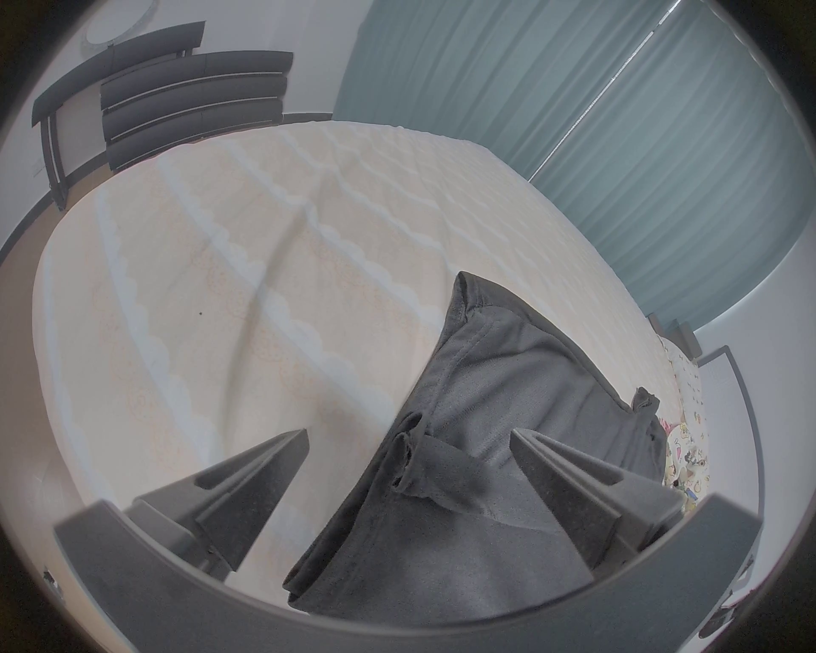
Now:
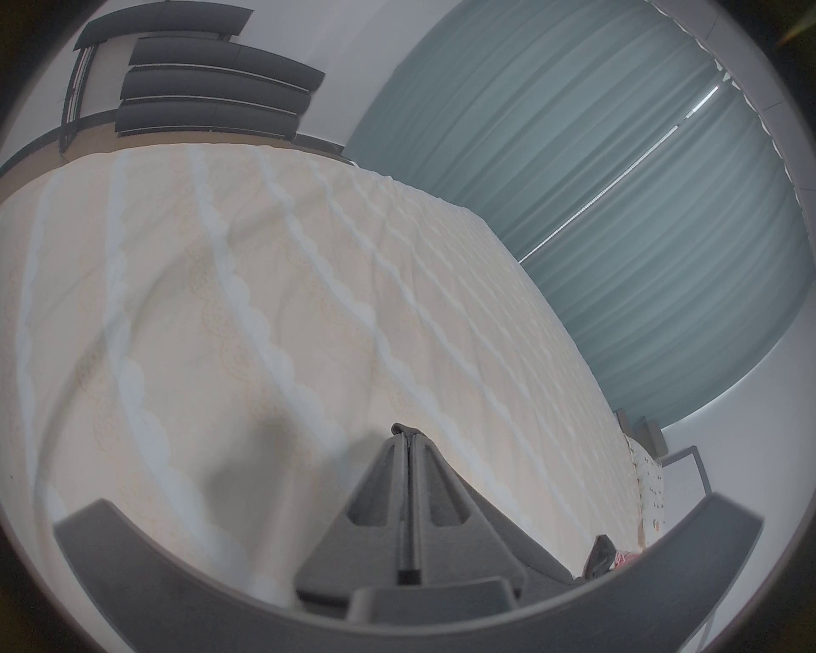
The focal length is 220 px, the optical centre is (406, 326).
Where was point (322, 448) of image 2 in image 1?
[436, 256]
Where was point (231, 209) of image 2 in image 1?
[329, 159]
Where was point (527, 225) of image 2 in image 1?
[529, 146]
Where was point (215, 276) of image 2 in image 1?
[347, 190]
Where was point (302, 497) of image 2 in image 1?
[435, 274]
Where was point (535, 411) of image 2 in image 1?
[556, 274]
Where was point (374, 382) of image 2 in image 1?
[449, 234]
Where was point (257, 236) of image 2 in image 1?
[354, 171]
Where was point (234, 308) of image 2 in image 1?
[366, 203]
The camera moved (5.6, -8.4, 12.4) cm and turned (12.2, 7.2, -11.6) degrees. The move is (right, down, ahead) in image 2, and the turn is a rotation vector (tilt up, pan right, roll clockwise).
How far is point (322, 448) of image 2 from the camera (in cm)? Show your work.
Same point in image 1: (436, 256)
Lens distortion: too large to triangulate
Estimated depth ≈ 10.4 cm
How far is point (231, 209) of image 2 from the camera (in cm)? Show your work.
Same point in image 1: (329, 159)
Lens distortion: too large to triangulate
Estimated depth ≈ 14.1 cm
